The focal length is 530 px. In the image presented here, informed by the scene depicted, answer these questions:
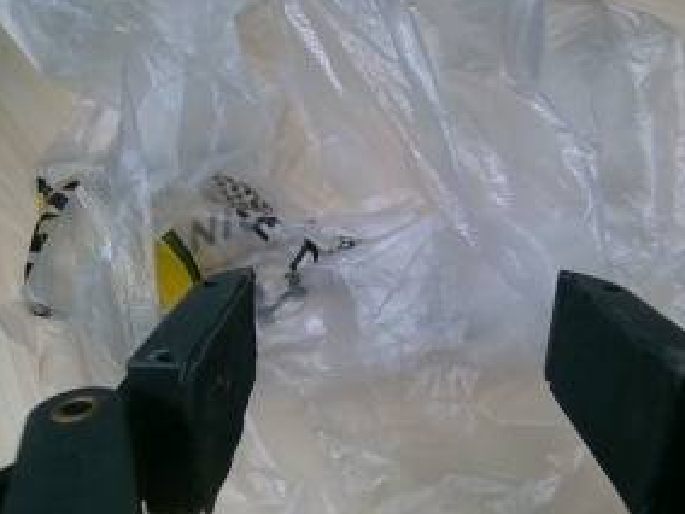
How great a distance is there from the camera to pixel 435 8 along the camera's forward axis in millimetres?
217

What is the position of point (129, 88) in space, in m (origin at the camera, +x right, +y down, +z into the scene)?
(-0.077, -0.061, 0.191)

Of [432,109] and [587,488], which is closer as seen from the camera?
[587,488]

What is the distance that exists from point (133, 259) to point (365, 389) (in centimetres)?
8.7

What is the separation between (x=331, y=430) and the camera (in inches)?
7.05

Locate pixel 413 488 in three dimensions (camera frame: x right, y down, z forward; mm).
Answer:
(23, 74, 166)

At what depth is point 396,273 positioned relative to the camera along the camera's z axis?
17.7cm

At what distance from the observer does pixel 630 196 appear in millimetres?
174

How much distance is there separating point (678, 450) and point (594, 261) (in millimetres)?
101

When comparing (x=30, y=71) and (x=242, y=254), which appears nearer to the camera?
(x=242, y=254)

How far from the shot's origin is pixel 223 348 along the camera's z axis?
80 mm

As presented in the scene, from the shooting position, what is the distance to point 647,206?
171 millimetres

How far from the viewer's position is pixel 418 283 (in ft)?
0.577

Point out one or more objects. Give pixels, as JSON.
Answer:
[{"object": "clear plastic bag", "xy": [420, 254]}]

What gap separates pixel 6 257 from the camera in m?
0.267

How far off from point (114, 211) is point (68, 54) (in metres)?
0.083

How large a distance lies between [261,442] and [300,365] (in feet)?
0.097

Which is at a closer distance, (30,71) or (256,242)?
(256,242)
